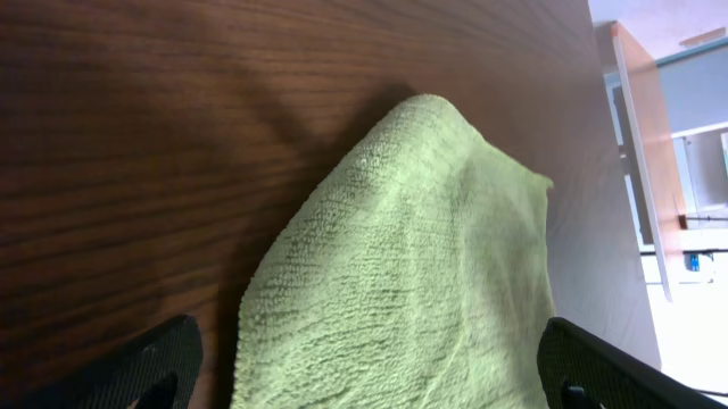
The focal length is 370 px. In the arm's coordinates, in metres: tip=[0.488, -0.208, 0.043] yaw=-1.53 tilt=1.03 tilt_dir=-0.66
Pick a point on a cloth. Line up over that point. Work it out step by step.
Cloth: pixel (398, 306)
Where the gripper would land: (266, 326)
Error right in the image ≈ 0.067 m
Error up in the image ≈ 0.007 m
Image right, in the arm's axes = (cos(yaw), sin(yaw)) = (cos(-1.53), sin(-1.53)) = (0.041, -0.999)
Image up, in the arm's axes = (-sin(yaw), cos(yaw)) = (0.999, 0.041)
Move = error right × image right + error up × image up = 0.067 × (0.041, -0.999) + 0.007 × (0.999, 0.041) = (0.010, -0.067) m
Target = tip + move = (0.488, -0.208) + (0.010, -0.067) = (0.498, -0.275) m
Length of the move = √(0.010² + (-0.067)²) = 0.068 m
Lined up before the move (within 0.02 m)? 0.068 ≥ 0.02, so no
